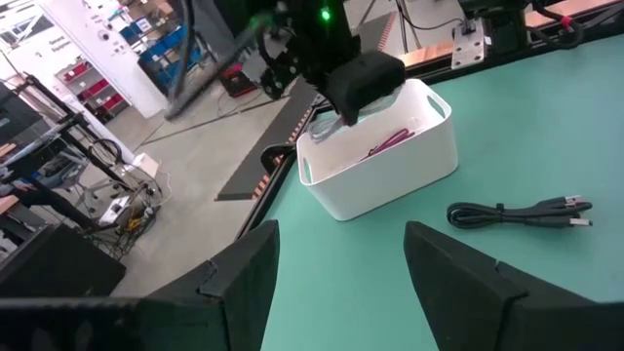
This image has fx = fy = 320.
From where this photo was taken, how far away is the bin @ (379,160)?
0.36 meters.
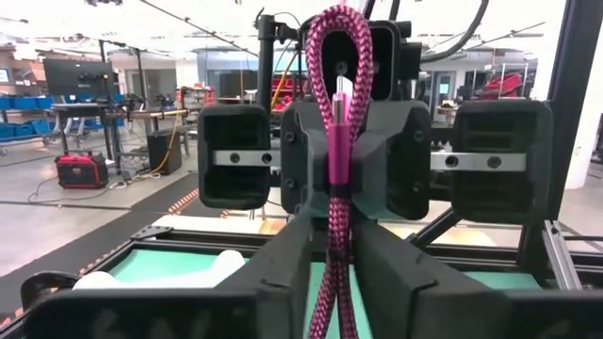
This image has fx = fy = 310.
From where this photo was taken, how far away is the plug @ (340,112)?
0.10 meters.
